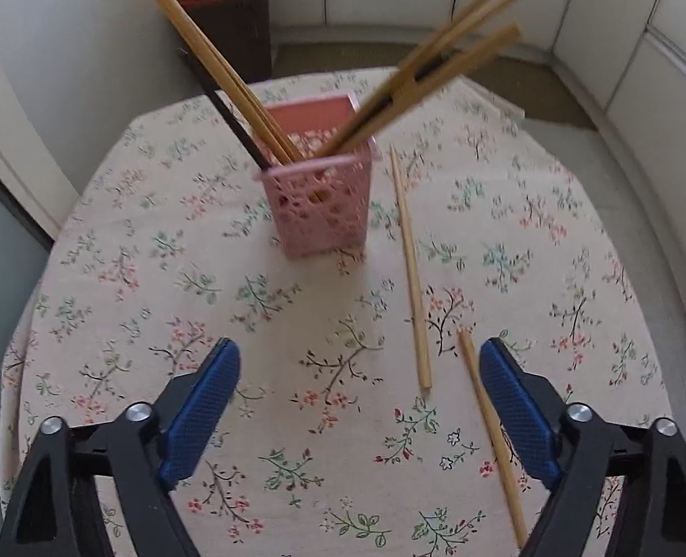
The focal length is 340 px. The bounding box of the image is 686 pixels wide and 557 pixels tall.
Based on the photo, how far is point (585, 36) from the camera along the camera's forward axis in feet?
2.114

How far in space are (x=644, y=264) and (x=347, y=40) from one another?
42.70 inches

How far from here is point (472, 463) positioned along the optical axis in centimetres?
19.8

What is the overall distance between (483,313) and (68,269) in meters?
0.396

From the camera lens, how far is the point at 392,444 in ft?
0.682

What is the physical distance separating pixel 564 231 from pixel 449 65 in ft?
0.769

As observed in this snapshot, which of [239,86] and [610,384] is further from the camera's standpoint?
[610,384]

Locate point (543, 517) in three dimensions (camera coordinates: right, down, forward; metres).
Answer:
(0.036, 0.046, 0.044)

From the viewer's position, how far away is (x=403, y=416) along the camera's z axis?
8.53 inches

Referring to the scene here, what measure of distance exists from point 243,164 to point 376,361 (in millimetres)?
230

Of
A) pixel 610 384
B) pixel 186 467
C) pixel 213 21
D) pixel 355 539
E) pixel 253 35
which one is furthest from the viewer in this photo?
pixel 253 35

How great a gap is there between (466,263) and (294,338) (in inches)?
5.88

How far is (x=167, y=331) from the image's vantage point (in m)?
0.245

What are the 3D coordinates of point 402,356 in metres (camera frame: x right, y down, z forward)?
(0.042, 0.055, 0.236)

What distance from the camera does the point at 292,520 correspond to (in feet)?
0.603

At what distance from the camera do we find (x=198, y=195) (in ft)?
1.009

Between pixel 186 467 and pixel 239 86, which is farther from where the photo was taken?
pixel 239 86

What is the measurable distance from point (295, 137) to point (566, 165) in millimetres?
757

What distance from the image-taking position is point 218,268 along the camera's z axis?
27.0cm

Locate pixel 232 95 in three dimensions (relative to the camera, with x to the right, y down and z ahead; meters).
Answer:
(-0.073, -0.117, 0.190)

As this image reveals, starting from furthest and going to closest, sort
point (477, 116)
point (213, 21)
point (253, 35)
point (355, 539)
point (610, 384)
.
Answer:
1. point (253, 35)
2. point (213, 21)
3. point (477, 116)
4. point (610, 384)
5. point (355, 539)

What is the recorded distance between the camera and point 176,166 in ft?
1.074

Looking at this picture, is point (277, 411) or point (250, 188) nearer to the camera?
point (277, 411)
